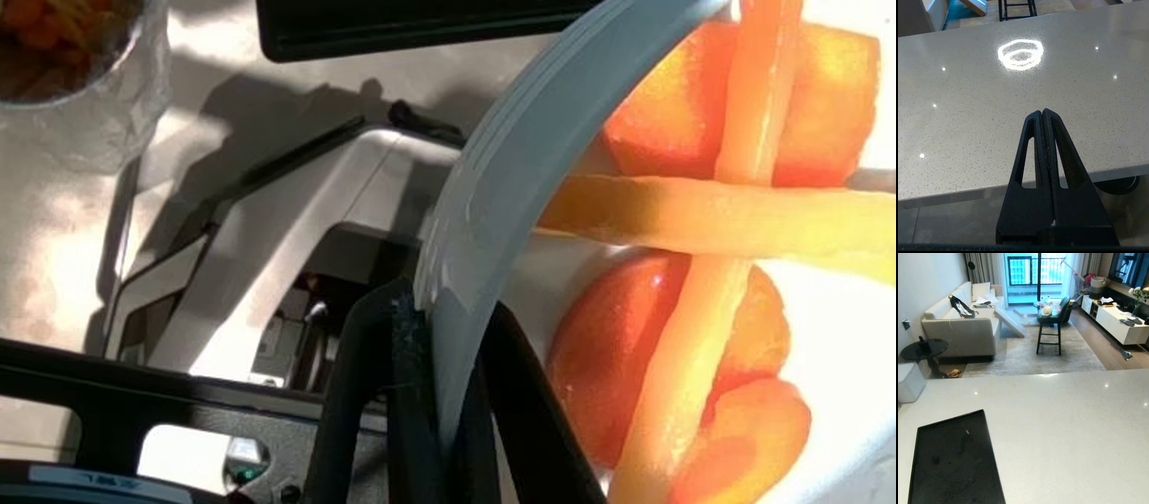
Input: Out of pixel 27,88 and pixel 40,281, which is closer in? Tell me briefly.
Output: Pixel 27,88, it seems.
Input: please estimate depth for pixel 118,116
Answer in a sentence.
Output: Its depth is about 0.792 metres.
Input: Range to pixel 173,146? Answer in a sentence.
Output: It's about 1.062 metres away.
Input: does pixel 143,177 exceed 2.5 metres in distance from the camera
True or false?
Output: false
Input: Can you estimate how far pixel 118,116 is from pixel 143,177? Tell me briefly.
Output: Just about 0.277 metres.
Input: distance between pixel 173,146 and pixel 272,142? Tell me briefly.
Output: Around 0.107 metres, point to point.
